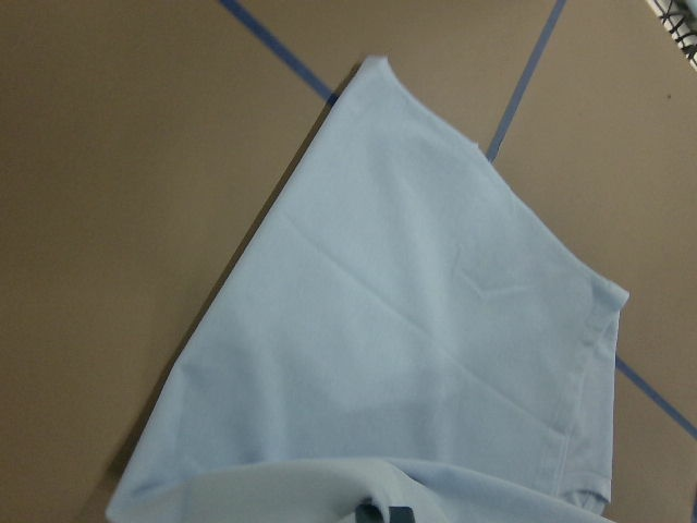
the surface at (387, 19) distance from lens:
39 centimeters
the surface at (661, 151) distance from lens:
56 centimeters
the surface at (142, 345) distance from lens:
28 centimeters
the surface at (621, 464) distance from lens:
46 centimeters
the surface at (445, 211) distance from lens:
39 centimeters
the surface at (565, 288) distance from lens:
45 centimeters
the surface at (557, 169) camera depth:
47 centimeters
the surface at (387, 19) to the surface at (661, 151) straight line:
37 centimeters
